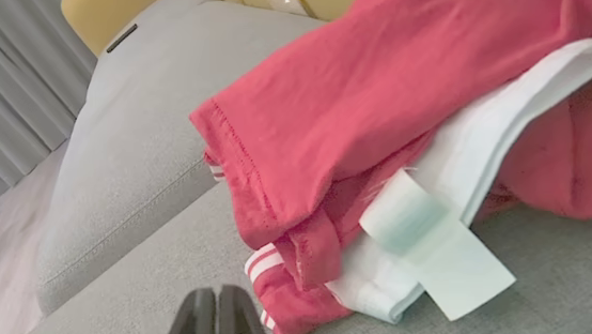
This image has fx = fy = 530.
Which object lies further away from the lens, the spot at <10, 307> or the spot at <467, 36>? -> the spot at <10, 307>
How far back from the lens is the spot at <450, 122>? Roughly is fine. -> 210mm
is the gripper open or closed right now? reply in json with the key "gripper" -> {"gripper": "closed"}
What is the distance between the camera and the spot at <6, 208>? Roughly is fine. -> 3065mm
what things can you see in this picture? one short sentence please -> a pinkish-red garment with white trim and a white tag on a grey sofa, with a grey curtain, a yellow thing and a small dark bar behind, and dark gripper tips at the bottom.
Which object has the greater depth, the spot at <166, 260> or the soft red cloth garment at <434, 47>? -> the spot at <166, 260>
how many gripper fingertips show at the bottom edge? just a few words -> two fingertips
